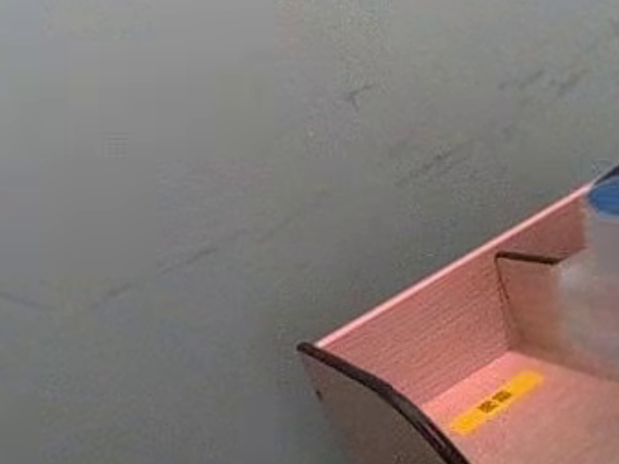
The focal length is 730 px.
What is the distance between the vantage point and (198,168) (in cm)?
45.8

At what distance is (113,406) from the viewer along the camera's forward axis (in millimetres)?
459

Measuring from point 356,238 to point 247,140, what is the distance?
104mm

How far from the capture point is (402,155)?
51.4 cm

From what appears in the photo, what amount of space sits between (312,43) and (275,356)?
0.694 ft

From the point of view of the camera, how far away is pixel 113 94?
0.432 metres

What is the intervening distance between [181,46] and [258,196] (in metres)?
0.106

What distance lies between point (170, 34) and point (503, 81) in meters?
0.248

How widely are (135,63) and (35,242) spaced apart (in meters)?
0.123

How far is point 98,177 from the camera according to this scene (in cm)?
43.5

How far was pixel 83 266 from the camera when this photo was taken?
17.29 inches

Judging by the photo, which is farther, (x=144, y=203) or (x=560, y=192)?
(x=560, y=192)

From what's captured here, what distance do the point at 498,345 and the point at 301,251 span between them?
0.141 m

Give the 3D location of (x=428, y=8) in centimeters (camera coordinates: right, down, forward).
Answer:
(8.2, -15.5, 50.6)

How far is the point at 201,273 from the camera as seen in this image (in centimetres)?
46.9

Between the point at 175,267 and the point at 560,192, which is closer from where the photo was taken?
the point at 175,267

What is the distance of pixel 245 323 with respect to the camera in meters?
0.487

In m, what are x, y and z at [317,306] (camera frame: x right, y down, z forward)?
(0.005, 0.052, 0.505)

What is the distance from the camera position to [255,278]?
48.4cm

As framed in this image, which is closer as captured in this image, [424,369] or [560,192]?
[424,369]

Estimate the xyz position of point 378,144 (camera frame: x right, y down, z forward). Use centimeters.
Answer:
(4.7, -6.0, 50.6)
